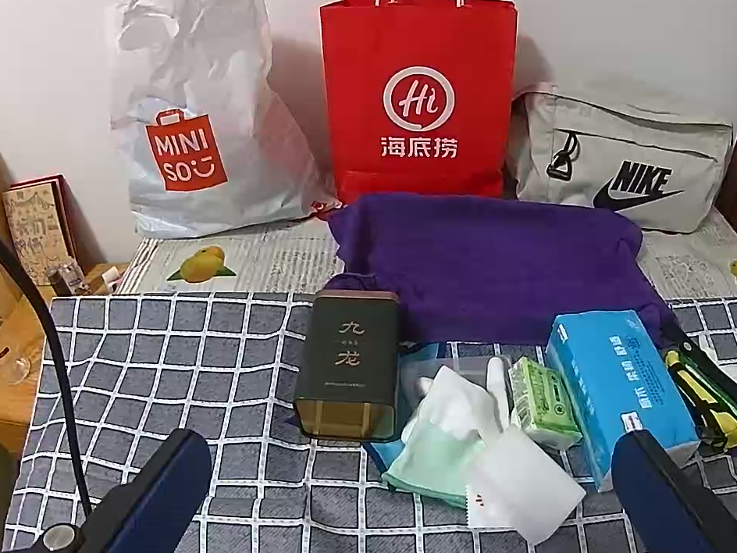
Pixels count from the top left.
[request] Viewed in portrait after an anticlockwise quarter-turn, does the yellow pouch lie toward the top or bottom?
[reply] top
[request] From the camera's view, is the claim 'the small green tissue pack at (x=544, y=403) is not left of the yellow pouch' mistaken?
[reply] yes
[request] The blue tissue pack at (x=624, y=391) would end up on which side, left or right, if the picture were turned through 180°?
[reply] left
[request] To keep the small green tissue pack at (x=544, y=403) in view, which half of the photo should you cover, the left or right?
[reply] left
